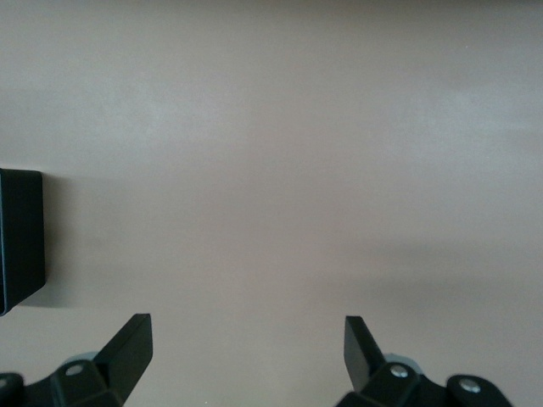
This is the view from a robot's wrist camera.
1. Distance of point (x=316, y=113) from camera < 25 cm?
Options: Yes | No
No
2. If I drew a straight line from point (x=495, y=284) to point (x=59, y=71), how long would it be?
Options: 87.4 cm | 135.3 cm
87.4 cm
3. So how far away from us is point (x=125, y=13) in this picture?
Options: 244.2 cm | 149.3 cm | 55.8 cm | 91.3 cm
55.8 cm
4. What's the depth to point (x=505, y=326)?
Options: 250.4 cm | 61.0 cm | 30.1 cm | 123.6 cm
61.0 cm
